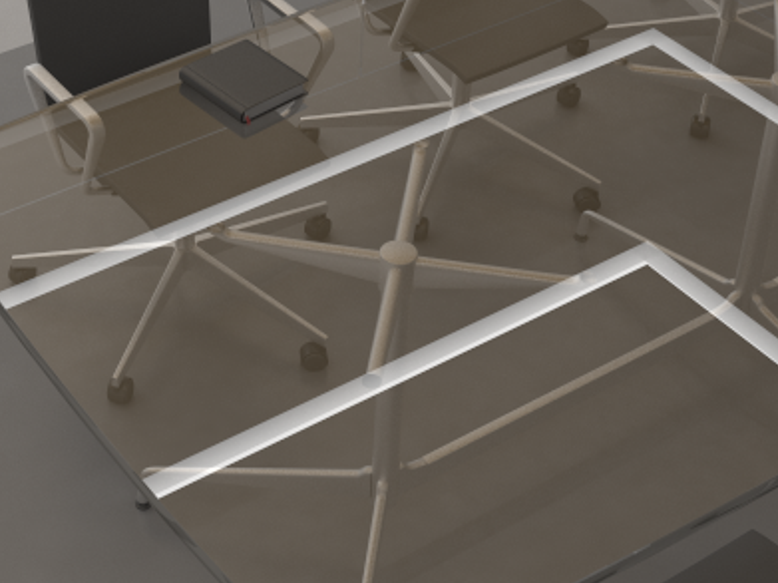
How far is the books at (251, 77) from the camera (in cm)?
326.8
